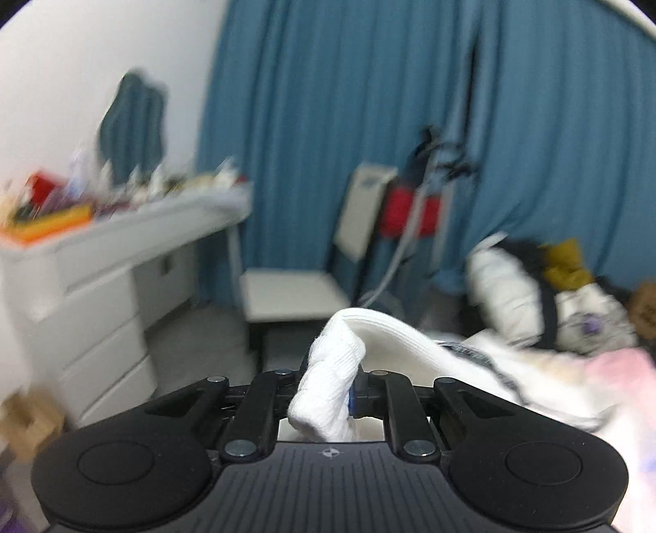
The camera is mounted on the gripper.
Distance from camera to the point at <440, 228> minus distance to the point at <101, 304>: what is it? In millimeters, please.
393 mm
How far away does the point at <470, 263> sit from the point where this was shot? In millimeters, please.
1168 mm
Is the point at <161, 69> more remote from the camera than the point at <280, 171>? (Y/N)
N
What's the z-distance of the point at <164, 110> from the camera? In millimeters, please.
1016 mm
